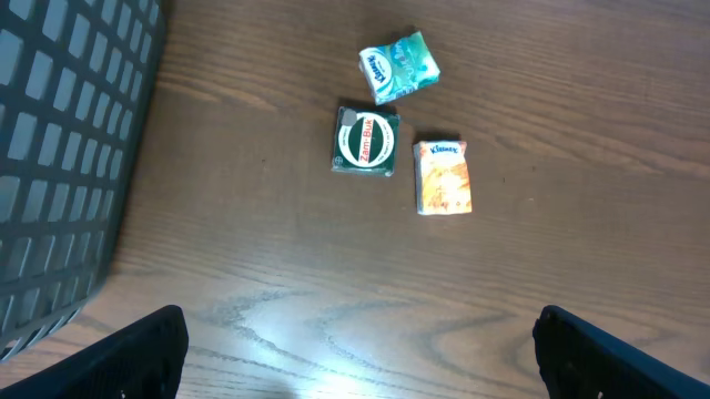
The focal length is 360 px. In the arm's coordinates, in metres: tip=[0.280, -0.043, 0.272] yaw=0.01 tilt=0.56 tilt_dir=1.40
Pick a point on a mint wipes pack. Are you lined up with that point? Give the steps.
Mint wipes pack: at (397, 65)
Spot straight below the gripper: (325, 258)
Gap right in the picture ~ 0.066 m
Gap up in the picture ~ 0.192 m
Picture right, in the arm's axes = (cos(yaw), sin(yaw)) = (cos(0.01), sin(0.01)) = (1.000, 0.010)
Picture up, in the arm's axes = (-sin(yaw), cos(yaw)) = (-0.010, 1.000)
Move = gap right * picture right + gap up * picture up = 0.066 * (1.000, 0.010) + 0.192 * (-0.010, 1.000) = (0.064, 0.193) m
New position = tip + move = (0.280, -0.043) + (0.064, 0.193) = (0.344, 0.150) m
Distance to move = sqrt(0.064**2 + 0.193**2) = 0.203 m
Lined up (within 0.02 m)? 0.203 >= 0.02, so no
